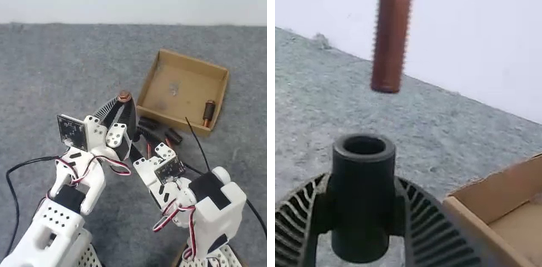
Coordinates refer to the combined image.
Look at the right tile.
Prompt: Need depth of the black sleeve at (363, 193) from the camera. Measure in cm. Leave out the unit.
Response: 11.2

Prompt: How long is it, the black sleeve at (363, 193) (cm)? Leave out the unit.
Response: 4.0

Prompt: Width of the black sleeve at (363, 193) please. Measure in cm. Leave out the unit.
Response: 1.9

